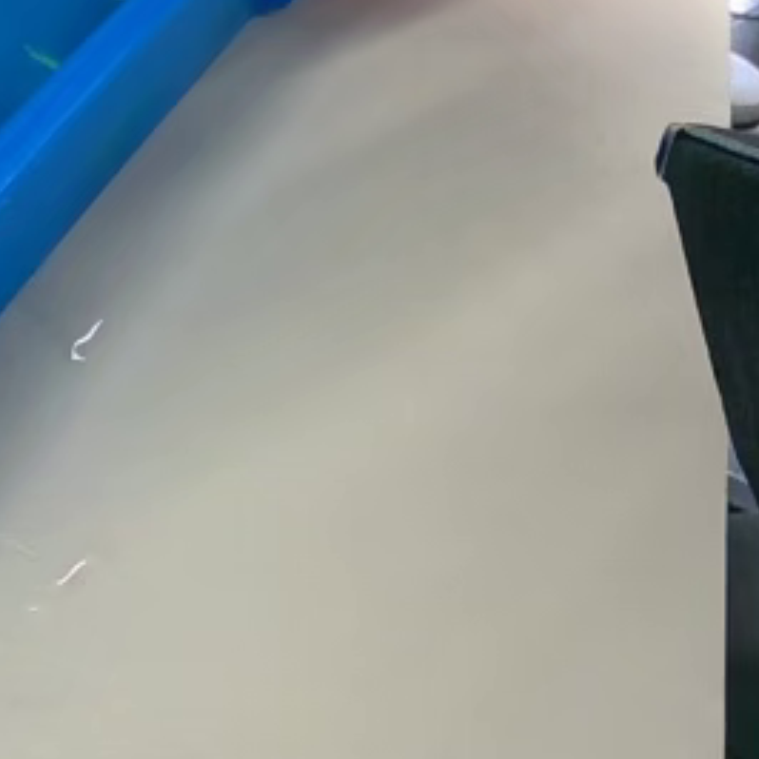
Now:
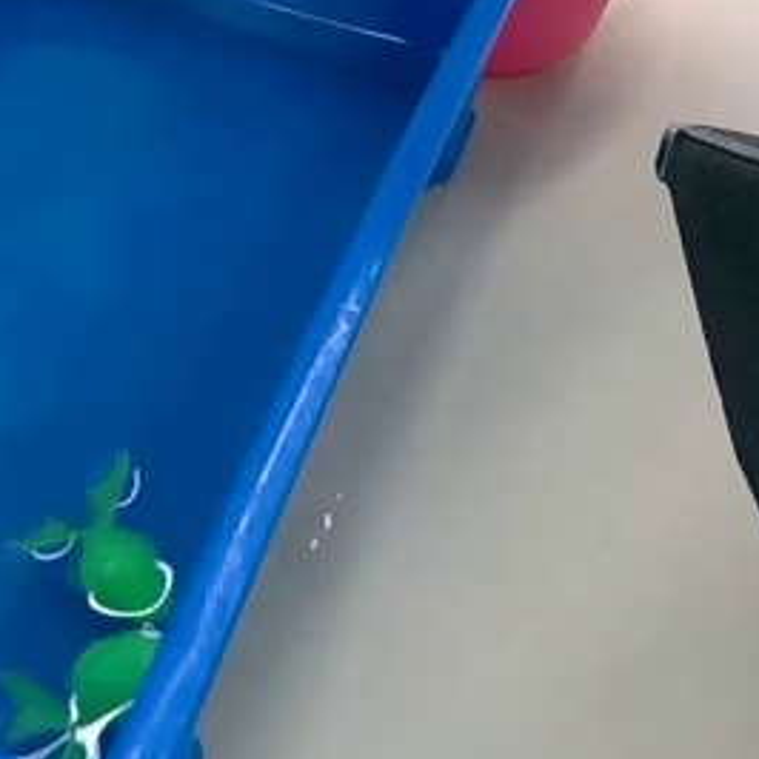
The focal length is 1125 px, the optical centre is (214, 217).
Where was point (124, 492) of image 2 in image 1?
out of view
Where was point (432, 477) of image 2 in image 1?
[195, 270]
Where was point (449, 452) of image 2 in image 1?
[219, 251]
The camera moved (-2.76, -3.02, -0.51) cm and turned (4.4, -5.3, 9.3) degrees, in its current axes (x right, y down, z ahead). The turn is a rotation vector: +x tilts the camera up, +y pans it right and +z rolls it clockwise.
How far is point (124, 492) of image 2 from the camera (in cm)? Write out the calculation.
Same point in image 1: out of view, so can't triangulate
Depth by eye ≈ 25.6 cm
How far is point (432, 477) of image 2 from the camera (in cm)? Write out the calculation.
Same point in image 1: (195, 270)
Lens distortion: small
With the camera's turn undone = (195, 270) rotated by (-4.4, 5.3, -9.3) degrees = (315, 351)
Shift in y = 351 - 477 = -126 px
Pixels from centre = 351 - 217 = 134 px
Depth = (focal length * move down - pixels from centre * move ahead) / shift = (1125 * (-3.02) - 134 * (-0.51)) / (-126) = (-3397.5 - (-68.34)) / (-126) = -3329.16 / (-126) = 26.4 cm
